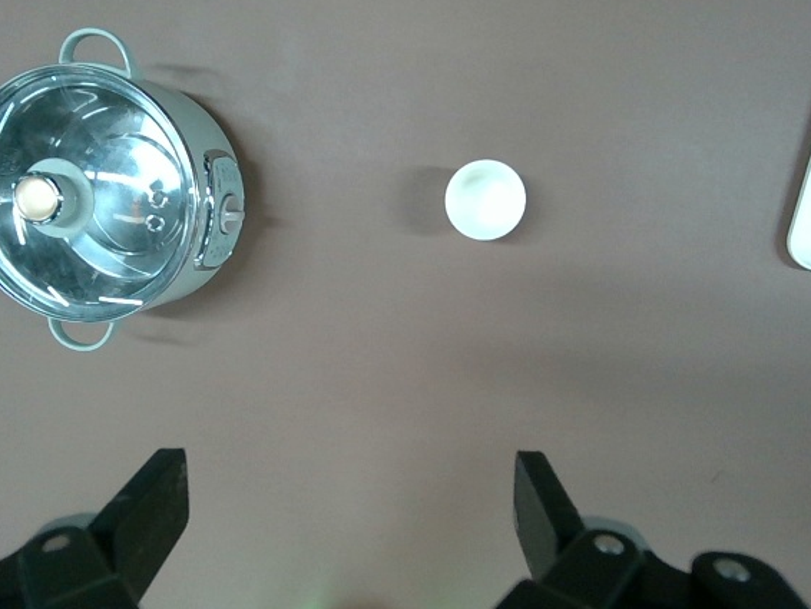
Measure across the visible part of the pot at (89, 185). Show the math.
Actual span: about 24.8 cm
Edge pixels: (12, 80), (177, 298)
Span in pixels = sqrt((177 - 12)^2 + (298 - 80)^2) = 273 px
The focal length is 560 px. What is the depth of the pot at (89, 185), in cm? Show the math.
Depth = focal length * actual span / span in pixels = 560 * 24.8 / 273 = 50.9 cm
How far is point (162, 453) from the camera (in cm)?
14.9
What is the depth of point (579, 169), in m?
0.604
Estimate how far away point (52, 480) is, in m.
0.719
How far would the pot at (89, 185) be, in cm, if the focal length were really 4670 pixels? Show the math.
Depth = focal length * actual span / span in pixels = 4670 * 24.8 / 273 = 424.2 cm
